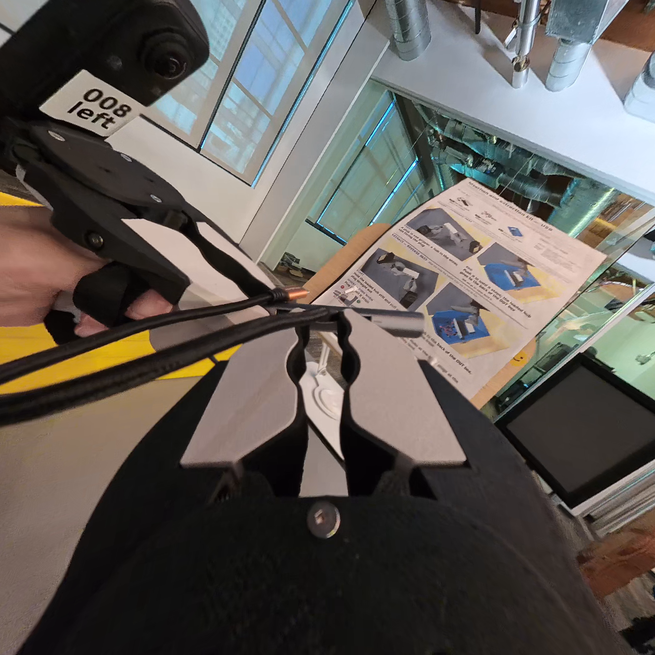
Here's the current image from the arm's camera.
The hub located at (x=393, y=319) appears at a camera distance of 6.0 in.
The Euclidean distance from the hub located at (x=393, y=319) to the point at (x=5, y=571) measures 11.5 in.
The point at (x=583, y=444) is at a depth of 27.1 in.
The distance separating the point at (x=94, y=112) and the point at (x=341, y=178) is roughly 182.7 in.
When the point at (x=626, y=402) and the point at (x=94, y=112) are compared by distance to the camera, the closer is the point at (x=94, y=112).
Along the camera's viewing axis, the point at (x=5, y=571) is 6.9 in out.
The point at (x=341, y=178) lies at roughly 166.2 in from the camera.
